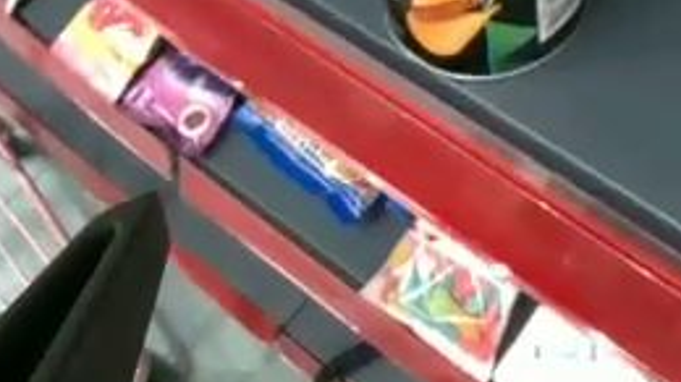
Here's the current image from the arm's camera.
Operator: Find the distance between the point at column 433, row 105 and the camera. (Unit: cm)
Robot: 27.7 centimeters
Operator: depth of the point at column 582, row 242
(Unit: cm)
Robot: 24.8 centimeters
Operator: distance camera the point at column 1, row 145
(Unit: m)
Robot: 1.509 meters
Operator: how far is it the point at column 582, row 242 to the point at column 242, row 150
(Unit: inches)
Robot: 23.2 inches
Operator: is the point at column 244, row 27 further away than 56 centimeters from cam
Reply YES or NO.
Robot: NO
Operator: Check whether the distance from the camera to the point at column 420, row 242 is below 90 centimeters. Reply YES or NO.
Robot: YES
